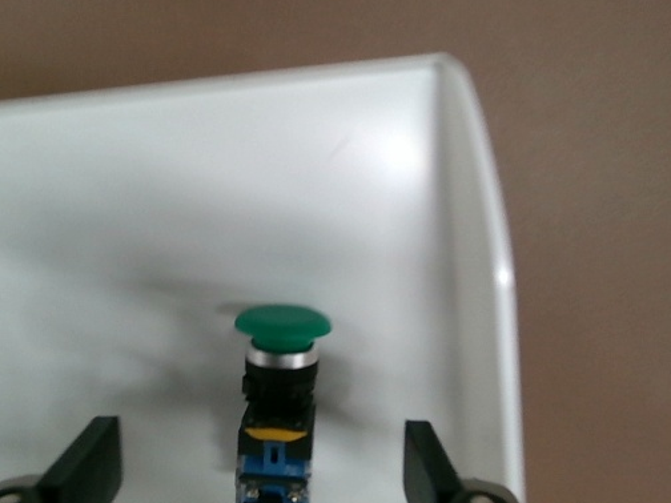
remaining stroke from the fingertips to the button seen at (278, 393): 4 cm
